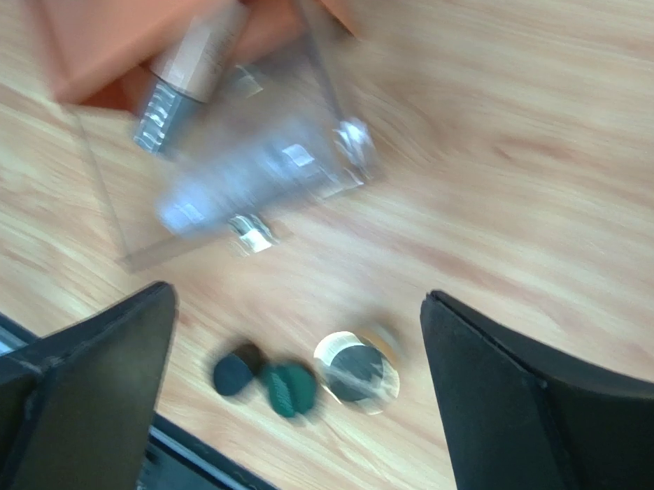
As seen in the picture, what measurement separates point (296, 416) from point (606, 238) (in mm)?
274

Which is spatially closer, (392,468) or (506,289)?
(506,289)

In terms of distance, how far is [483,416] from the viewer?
100mm

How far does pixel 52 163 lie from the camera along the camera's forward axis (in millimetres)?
460

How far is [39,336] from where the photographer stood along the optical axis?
509 millimetres

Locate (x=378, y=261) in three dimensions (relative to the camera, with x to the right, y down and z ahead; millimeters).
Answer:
(41, 13, 364)

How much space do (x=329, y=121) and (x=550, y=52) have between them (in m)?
0.157

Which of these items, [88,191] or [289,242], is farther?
[88,191]

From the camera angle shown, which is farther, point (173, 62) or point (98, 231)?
point (98, 231)

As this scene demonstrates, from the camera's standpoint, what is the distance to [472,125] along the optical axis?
32.7 cm

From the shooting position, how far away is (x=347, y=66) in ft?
1.141

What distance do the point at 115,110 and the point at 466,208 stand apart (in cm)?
25.9

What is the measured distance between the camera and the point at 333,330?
385mm

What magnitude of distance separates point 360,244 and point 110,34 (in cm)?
22.5

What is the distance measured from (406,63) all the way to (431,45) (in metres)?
0.021

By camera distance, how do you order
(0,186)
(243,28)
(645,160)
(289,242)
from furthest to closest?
(0,186) > (289,242) > (645,160) > (243,28)

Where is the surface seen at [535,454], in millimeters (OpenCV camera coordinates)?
(35, 36, 78)

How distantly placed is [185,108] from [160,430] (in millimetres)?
355

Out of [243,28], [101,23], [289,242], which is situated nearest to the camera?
[101,23]

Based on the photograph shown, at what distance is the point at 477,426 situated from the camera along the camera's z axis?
0.338ft

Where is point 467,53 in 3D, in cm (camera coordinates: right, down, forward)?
(9.8, -13.4, 32.0)

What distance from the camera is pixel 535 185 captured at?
0.320m

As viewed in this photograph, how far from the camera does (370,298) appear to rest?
371 mm
